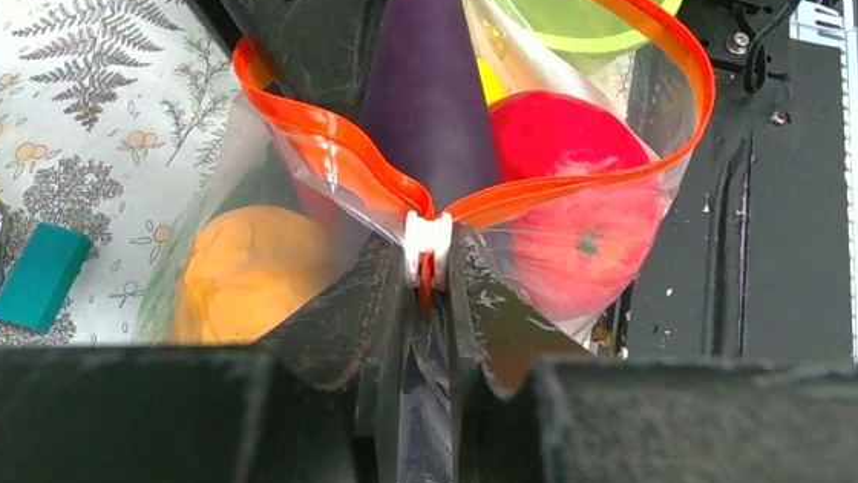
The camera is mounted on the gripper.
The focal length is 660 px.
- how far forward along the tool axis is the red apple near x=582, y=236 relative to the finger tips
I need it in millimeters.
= 9
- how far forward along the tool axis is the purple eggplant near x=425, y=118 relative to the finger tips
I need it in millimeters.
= 36
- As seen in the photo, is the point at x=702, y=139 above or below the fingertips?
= above
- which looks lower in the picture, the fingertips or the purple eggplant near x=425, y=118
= the fingertips
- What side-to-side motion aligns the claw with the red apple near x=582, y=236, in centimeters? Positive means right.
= 3.9
